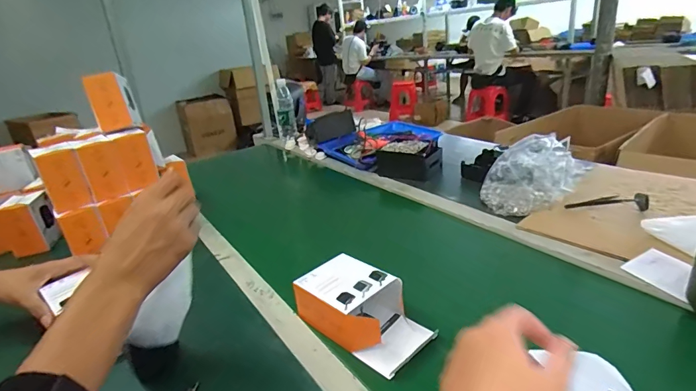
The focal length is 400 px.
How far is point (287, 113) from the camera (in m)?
1.508
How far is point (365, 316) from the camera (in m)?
0.511
